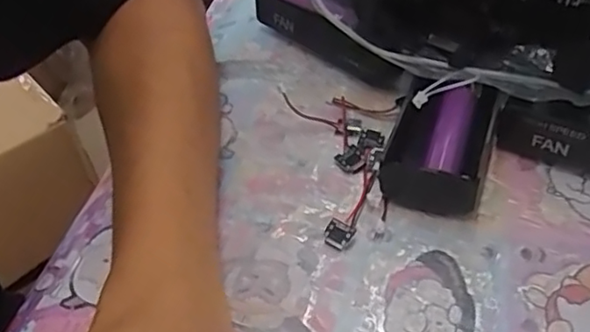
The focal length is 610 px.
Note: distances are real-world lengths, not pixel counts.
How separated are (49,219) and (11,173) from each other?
0.092 meters

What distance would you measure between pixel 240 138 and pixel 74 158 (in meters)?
0.671

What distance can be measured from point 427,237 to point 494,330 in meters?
0.051

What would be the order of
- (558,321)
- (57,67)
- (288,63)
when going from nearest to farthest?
(558,321) → (288,63) → (57,67)

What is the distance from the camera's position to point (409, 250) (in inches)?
10.60

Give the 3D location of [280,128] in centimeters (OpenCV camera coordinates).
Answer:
(-0.8, -2.0, 33.3)

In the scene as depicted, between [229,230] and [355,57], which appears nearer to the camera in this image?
[229,230]

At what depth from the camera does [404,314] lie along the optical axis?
24.6 cm

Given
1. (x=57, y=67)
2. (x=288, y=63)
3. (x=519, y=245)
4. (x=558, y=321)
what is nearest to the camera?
(x=558, y=321)

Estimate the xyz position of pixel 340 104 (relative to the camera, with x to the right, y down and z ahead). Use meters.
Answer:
(0.025, -0.033, 0.337)

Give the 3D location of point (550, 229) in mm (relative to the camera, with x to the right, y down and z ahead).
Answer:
(113, 28, 270)

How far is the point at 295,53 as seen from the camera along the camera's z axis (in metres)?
0.381

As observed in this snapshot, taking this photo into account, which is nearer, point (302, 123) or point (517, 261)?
point (517, 261)

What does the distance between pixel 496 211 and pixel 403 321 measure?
7.4 cm

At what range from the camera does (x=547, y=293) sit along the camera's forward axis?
24.8cm

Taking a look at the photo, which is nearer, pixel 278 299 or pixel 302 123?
pixel 278 299

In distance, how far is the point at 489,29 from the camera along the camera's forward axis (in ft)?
1.048

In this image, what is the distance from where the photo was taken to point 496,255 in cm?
26.3

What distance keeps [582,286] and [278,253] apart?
128mm

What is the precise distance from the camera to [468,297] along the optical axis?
25.0 centimetres

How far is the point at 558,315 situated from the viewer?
0.788ft

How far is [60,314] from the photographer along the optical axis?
262 mm

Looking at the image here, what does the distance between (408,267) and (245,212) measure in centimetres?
8.1
